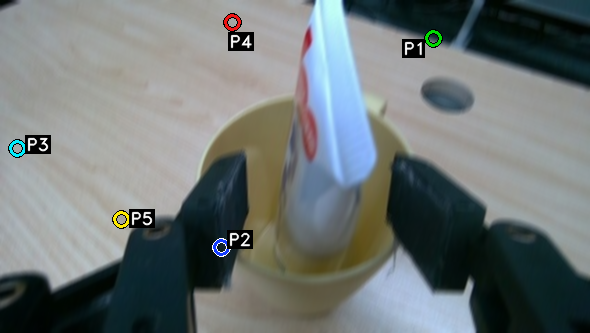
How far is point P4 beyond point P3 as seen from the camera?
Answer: Around 11.6cm, I think.
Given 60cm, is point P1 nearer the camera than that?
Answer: No
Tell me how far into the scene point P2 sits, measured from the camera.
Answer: That's 7.4cm.
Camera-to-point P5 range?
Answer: It's about 21.6cm away.
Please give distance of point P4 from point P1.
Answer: 140.0cm
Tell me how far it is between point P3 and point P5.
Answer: Looks like 13.6cm.
